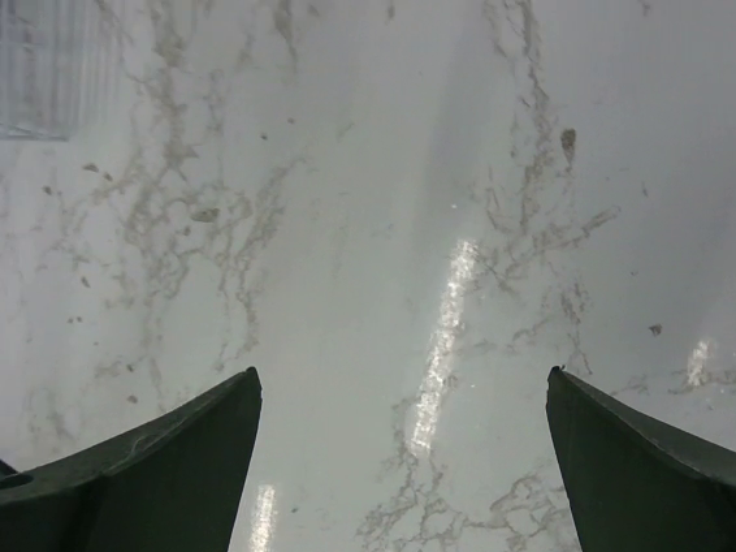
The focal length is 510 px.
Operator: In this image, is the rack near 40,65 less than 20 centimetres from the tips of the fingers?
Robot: No
